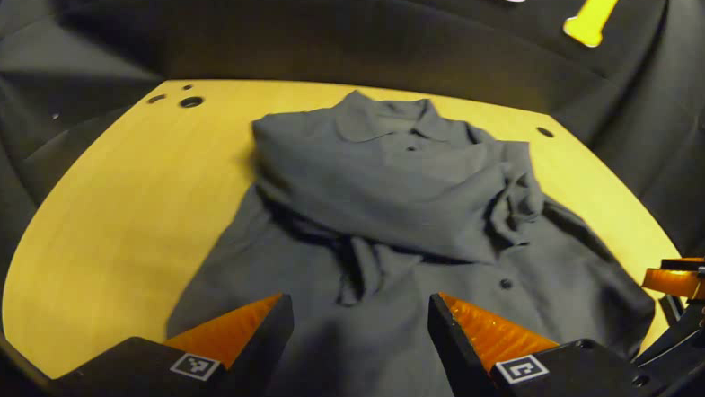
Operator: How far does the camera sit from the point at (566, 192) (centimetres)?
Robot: 43.2 cm
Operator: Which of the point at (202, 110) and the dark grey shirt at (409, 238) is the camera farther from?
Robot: The point at (202, 110)
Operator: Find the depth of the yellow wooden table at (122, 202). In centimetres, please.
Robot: 28.0 cm
